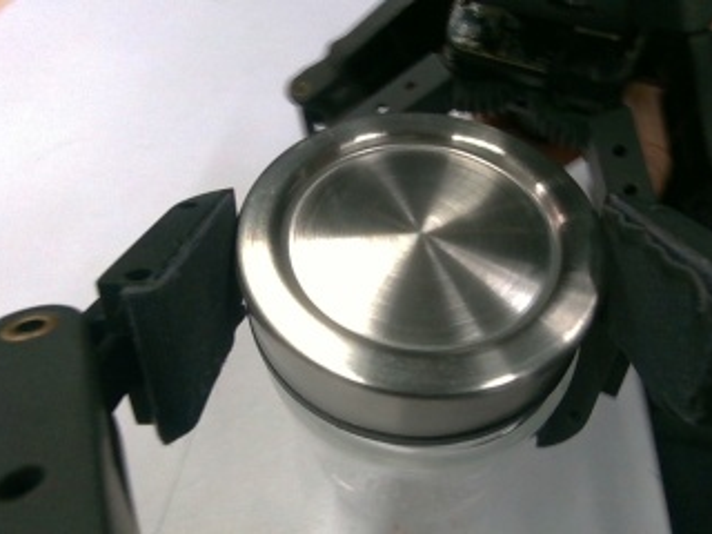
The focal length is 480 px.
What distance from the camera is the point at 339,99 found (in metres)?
0.155

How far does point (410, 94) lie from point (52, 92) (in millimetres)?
347

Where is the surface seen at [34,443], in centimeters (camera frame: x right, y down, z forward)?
(-3.4, 1.9, 5.3)

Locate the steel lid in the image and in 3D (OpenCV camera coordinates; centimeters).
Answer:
(417,268), at (1.2, 0.0, 8.9)

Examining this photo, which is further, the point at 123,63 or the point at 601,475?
the point at 123,63

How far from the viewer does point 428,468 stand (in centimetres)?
8.9

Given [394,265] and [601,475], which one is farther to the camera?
[601,475]

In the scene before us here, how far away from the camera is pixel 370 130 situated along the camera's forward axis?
10.7 centimetres

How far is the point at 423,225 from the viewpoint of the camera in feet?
0.311

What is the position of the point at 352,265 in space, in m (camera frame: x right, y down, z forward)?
(0.000, 0.000, 0.090)

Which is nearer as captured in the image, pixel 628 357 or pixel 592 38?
pixel 628 357

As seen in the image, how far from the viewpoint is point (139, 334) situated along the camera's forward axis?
74 millimetres

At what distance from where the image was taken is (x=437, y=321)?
3.28 inches

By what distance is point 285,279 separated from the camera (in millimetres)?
88

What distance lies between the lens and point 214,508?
0.198m

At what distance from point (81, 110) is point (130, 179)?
92 mm

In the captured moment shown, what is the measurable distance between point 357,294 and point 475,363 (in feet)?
0.078
